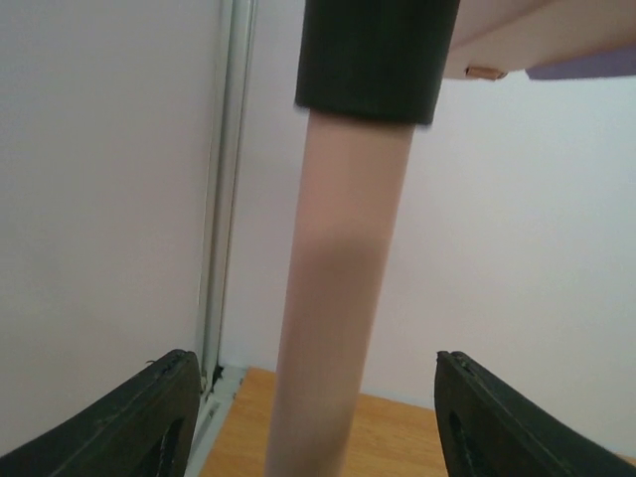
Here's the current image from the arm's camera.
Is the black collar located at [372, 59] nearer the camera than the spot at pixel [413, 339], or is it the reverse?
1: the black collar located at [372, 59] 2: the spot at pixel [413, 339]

1

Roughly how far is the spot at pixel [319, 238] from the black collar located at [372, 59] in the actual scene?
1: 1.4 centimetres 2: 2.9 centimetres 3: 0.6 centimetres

2

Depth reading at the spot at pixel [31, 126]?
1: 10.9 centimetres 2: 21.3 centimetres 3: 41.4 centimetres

2

